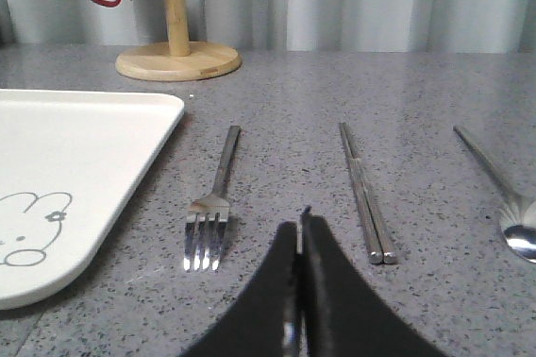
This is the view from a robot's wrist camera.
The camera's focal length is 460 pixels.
In image coordinates where x increases rightward, what sign, positive or negative, does the horizontal displacement from the spoon at (533, 231) to the silver fork at (208, 212) have?
a: negative b: positive
-> a
If the spoon at (533, 231) slid into the silver fork at (208, 212), which way would the silver fork at (208, 212) get knocked from the camera's view, right or left?
a: right b: left
-> b
